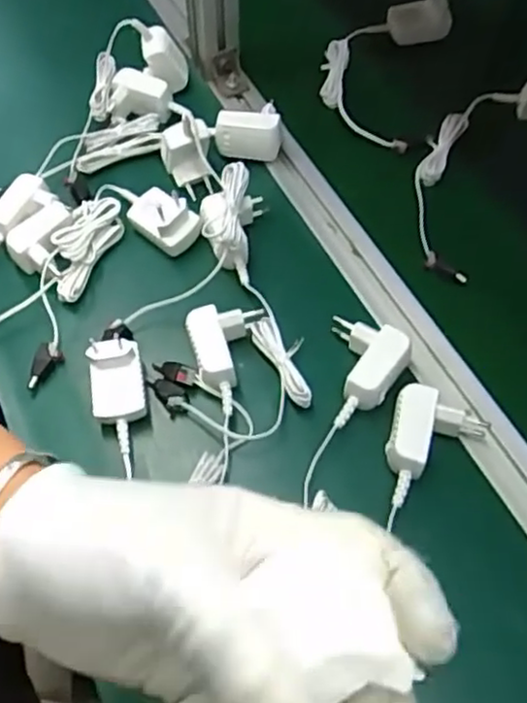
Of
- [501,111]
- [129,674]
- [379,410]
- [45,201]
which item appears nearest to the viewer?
[129,674]

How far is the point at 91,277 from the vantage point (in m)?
0.575

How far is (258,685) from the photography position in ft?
0.588

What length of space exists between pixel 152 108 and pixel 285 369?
11.82 inches

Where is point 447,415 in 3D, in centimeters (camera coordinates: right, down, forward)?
(12.6, 4.2, 48.8)

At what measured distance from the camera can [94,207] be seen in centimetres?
57.8

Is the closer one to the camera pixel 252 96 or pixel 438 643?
pixel 438 643

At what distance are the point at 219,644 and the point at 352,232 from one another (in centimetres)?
46.8

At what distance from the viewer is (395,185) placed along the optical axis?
62.6 cm

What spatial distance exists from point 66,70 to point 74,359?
0.698m

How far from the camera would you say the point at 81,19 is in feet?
3.182

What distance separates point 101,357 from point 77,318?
76 mm

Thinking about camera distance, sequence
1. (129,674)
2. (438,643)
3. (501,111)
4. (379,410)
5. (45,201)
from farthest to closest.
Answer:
(501,111) > (45,201) > (379,410) > (129,674) > (438,643)

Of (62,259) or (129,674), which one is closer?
(129,674)

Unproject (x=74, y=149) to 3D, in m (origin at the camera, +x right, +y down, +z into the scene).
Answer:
(-0.182, -0.195, 0.624)

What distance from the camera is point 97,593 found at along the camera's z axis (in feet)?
0.639

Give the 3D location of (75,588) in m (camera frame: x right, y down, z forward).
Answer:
(-0.054, 0.068, 0.196)

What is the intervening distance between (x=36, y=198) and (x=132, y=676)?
43.7cm

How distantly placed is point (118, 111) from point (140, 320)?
0.797 ft

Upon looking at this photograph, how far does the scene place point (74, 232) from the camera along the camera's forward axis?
557 millimetres

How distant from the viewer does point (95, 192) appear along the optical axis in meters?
0.601

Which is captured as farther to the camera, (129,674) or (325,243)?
(325,243)

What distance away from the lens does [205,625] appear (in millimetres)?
184
